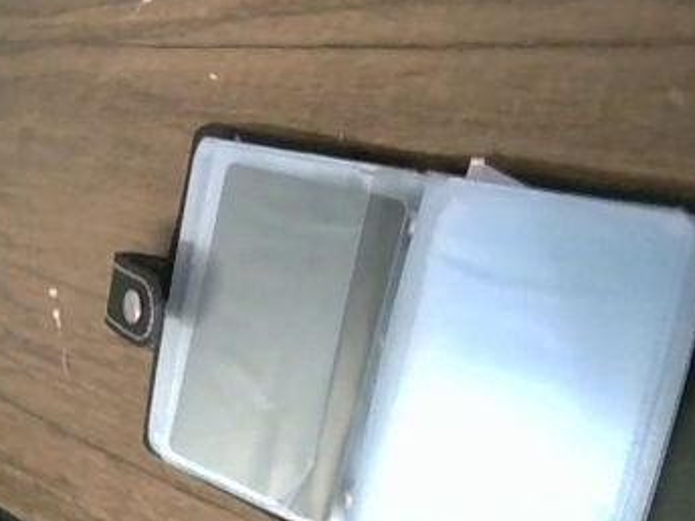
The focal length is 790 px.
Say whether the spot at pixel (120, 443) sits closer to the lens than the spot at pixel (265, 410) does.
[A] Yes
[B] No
B
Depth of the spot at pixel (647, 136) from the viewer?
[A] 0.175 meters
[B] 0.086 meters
A
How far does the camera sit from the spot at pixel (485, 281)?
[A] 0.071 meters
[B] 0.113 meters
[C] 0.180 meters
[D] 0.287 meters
C
